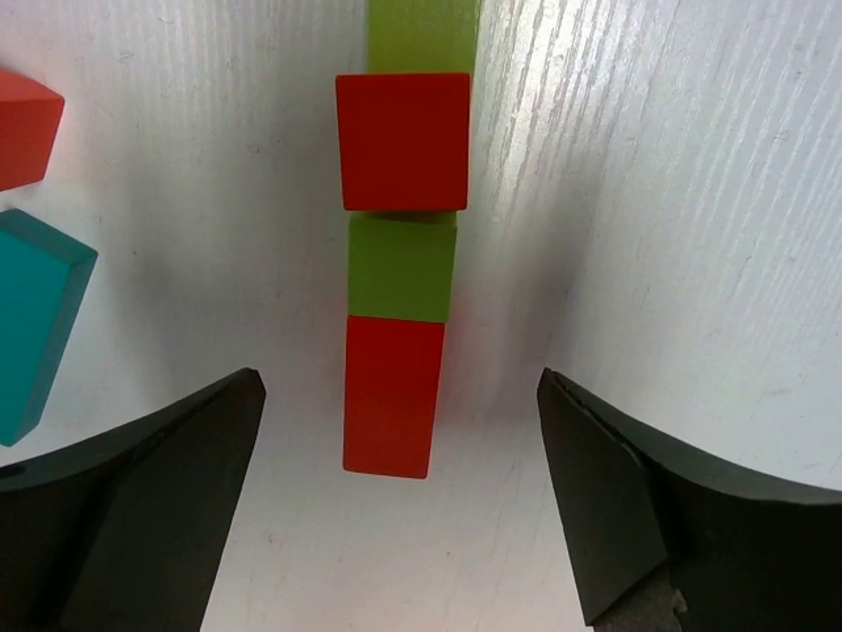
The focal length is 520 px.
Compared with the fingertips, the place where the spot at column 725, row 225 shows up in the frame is higher.
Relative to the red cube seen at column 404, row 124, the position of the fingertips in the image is lower.
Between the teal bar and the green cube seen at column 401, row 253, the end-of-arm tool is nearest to the green cube.
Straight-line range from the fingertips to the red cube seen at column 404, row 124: 3.0 inches.
